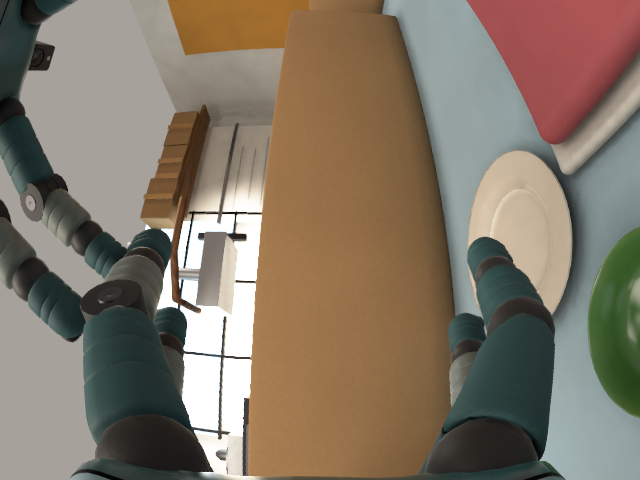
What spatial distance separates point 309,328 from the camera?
1.339ft

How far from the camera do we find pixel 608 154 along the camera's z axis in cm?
15.5

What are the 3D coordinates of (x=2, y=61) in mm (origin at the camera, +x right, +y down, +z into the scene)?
(-131, -74, 72)

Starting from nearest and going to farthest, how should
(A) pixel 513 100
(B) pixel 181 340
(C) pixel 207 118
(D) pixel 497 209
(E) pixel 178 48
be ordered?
(B) pixel 181 340 → (A) pixel 513 100 → (D) pixel 497 209 → (E) pixel 178 48 → (C) pixel 207 118

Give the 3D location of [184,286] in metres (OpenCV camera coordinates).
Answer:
(-1.389, 0.477, 3.099)

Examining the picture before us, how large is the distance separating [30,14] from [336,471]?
19.24 inches

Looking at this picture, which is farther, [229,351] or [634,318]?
[229,351]

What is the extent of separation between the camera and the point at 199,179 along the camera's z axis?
11.683 ft

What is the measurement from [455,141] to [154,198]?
10.575 ft

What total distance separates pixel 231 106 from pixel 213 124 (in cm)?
35.7

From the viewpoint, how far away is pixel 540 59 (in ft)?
0.564

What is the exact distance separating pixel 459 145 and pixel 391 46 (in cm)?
38.1

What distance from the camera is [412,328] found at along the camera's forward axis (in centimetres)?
41.0

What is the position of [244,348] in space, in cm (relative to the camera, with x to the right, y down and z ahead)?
(-74.7, 107.4, 302.4)

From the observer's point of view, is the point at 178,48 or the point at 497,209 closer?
the point at 497,209

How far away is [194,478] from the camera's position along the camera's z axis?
0.103 ft

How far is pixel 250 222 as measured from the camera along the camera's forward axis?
11.126 feet

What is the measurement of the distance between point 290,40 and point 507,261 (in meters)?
0.719

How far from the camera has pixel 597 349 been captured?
13.0 cm

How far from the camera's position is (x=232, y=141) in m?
3.739

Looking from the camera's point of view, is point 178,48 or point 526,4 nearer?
point 526,4

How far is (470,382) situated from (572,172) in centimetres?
22.6

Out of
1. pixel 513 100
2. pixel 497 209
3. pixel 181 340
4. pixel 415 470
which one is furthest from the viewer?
pixel 415 470
